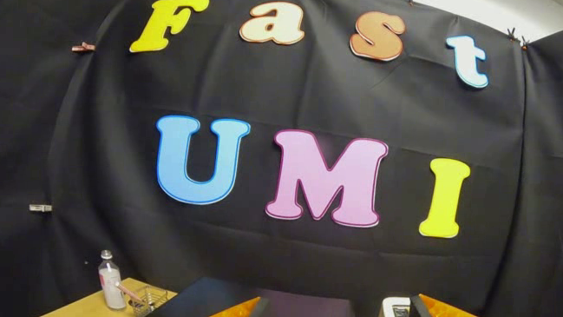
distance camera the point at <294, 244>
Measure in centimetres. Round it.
About 83 centimetres.
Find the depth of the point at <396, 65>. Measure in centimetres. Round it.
About 88 centimetres.
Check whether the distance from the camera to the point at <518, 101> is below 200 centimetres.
Yes.
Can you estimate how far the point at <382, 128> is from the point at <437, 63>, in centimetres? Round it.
About 38 centimetres.
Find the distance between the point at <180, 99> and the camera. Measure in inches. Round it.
About 36 inches.
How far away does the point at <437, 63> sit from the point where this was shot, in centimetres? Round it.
About 87 centimetres.
